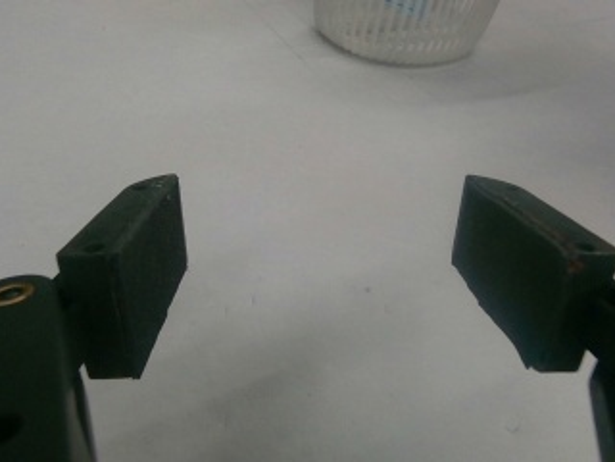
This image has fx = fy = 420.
Can you tell if the surface at (x=452, y=106) is closer to the camera than the surface at (x=318, y=203)?
(A) Yes
(B) No
B
Estimate how far from the lens the surface at (x=558, y=366) is.
(A) 82 millimeters
(B) 40 millimeters
A
Figure out whether the surface at (x=233, y=193) or the surface at (x=73, y=333) is nearer the camera.
(A) the surface at (x=233, y=193)
(B) the surface at (x=73, y=333)
B
From the camera's point of view, is the surface at (x=283, y=395) more than 200 millimeters away?
(A) Yes
(B) No
B
How far is the surface at (x=452, y=106) from the surface at (x=233, y=193)?
(A) 153 millimeters
(B) 27 millimeters
(C) 86 millimeters
(D) 48 millimeters
A
Let me check the distance from the surface at (x=183, y=335) to the surface at (x=283, y=395).
(A) 180 millimeters
(B) 37 millimeters
(C) 82 millimeters
B
Measure the surface at (x=73, y=333) to the surface at (x=558, y=366), straight line.
(A) 91 millimeters
(B) 60 millimeters
(C) 139 millimeters
A
